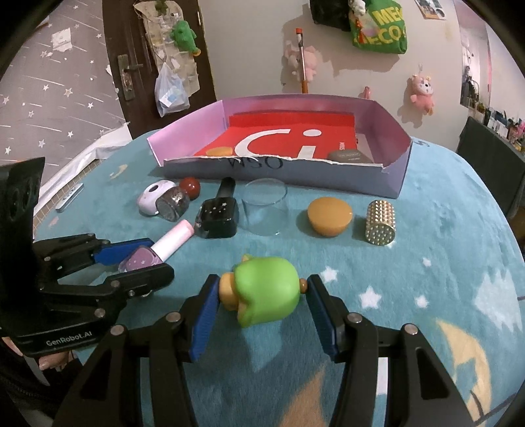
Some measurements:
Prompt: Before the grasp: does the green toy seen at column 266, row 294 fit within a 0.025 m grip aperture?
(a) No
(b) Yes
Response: (a)

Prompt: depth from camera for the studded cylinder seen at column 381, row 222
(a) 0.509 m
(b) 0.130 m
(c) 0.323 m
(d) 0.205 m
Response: (b)

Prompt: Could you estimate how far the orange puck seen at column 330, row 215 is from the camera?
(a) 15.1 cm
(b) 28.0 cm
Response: (a)

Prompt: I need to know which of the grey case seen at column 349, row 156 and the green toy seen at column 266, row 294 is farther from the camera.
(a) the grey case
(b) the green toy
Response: (a)

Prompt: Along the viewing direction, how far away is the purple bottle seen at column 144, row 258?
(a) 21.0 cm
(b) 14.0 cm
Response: (b)

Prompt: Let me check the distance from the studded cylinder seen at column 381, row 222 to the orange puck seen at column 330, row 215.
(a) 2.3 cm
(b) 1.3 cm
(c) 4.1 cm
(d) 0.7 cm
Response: (c)

